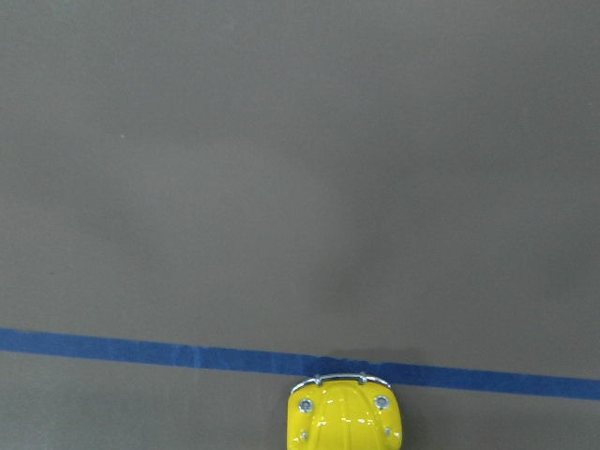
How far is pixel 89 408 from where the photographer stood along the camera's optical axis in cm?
19.2

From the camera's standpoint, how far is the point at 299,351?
0.20 meters

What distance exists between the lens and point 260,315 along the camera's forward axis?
19.4 centimetres

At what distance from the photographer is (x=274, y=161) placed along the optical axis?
18.8cm

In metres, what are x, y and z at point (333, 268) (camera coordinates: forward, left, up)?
(0.194, -0.015, -0.019)

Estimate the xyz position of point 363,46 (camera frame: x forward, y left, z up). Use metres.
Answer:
(0.185, -0.027, 0.077)

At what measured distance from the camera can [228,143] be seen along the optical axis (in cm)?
18.5

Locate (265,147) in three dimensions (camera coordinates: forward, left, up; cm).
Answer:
(18.7, 1.5, 3.4)

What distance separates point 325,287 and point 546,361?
0.11 meters

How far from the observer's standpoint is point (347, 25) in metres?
0.18

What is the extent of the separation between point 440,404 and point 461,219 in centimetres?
8.7

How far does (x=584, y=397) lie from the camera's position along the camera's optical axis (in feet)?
0.69

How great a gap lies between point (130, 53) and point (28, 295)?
0.364 ft

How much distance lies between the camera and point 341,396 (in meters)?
0.18

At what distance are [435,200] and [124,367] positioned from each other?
0.513 ft

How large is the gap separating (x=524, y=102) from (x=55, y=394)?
24.3 cm

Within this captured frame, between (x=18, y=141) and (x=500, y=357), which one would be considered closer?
(x=18, y=141)

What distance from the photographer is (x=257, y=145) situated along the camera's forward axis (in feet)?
0.61

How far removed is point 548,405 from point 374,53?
0.18 metres
